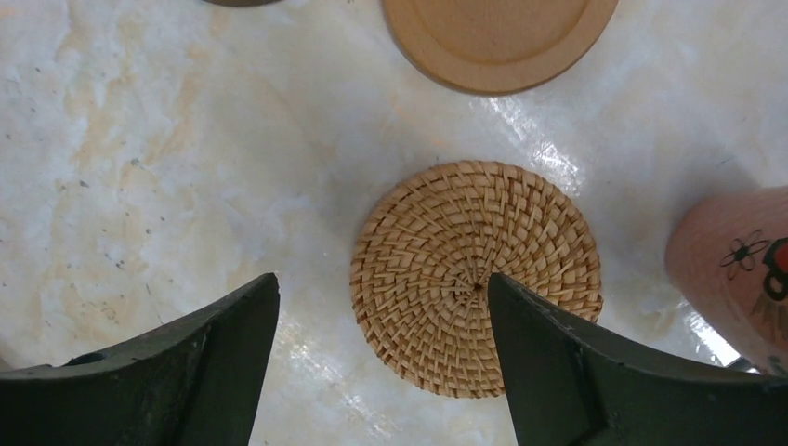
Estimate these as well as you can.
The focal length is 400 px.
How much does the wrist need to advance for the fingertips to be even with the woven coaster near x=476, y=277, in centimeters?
roughly 1.4 cm
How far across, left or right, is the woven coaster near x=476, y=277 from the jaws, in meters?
0.039 m right
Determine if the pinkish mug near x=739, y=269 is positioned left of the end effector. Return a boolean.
false
